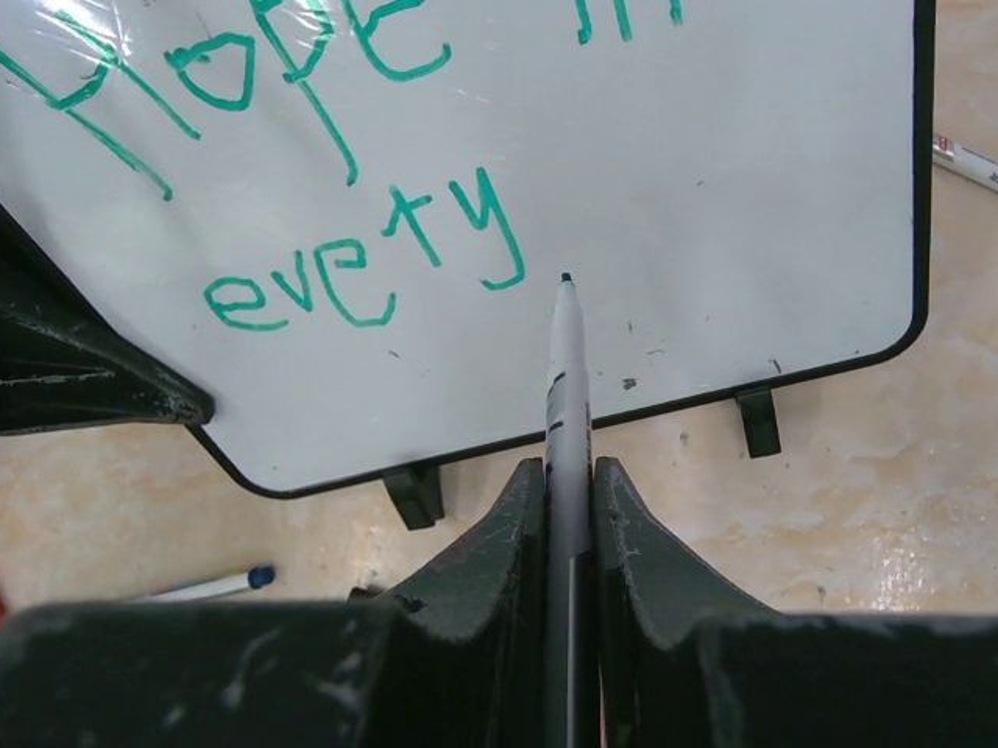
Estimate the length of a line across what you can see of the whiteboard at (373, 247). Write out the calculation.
Real span ≈ 31.0 cm
Edge pixels: (41, 247), (925, 247)
Span in pixels = 925 − 41 = 884 px
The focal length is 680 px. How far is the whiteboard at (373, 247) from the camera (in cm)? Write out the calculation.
Depth = focal length × real span ÷ span in pixels = 680 × 31.0 ÷ 884 = 23.8 cm
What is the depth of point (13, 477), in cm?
36.9
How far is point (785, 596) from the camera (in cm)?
27.8
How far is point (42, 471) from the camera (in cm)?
36.5
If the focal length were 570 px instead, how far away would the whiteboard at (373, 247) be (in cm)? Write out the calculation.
Depth = focal length × real span ÷ span in pixels = 570 × 31.0 ÷ 884 = 20.0 cm
